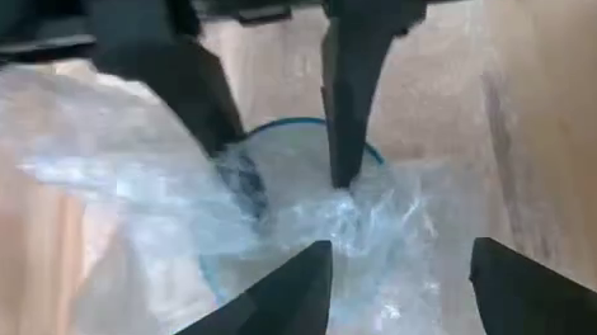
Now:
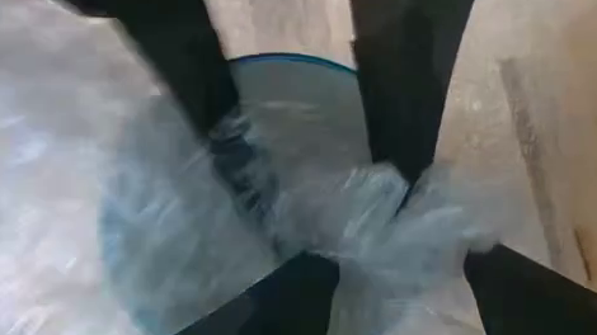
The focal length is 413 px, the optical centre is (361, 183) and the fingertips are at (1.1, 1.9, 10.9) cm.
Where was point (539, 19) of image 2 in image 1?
[516, 41]
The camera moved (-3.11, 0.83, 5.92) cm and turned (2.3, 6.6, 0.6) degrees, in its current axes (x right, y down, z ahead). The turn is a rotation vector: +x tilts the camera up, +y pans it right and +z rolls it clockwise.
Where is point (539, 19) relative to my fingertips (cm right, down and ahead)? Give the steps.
Match in image 1: (516, 41)
Lens distortion: small
With the camera's turn undone = (516, 41) rotated by (-2.3, -6.6, -0.6) degrees = (461, 63)
Shift in x = 461 - 539 = -78 px
Pixels from centre = 461 - 361 = 100 px
Depth = (focal length * move right - pixels from centre * move ahead) / shift = (413 * (-3.11) - 100 * 5.92) / (-78) = (-1284.43 - 592) / (-78) = -1876.43 / (-78) = 24.1 cm
Right of the camera = (x - centre x) * depth / focal length = (539 - 361) * 24.1 / 413 = 10.4 cm
Down from the camera = (y - centre y) * depth / focal length = (19 - 183) * 24.1 / 413 = -9.6 cm
From the fingertips = (right, down, depth) - fingertips = (10.4, -9.6, 24.1) - (1.1, 1.9, 10.9) = (9.3, -11.5, 13.2) cm
Would the fingertips close on that exact spot? no
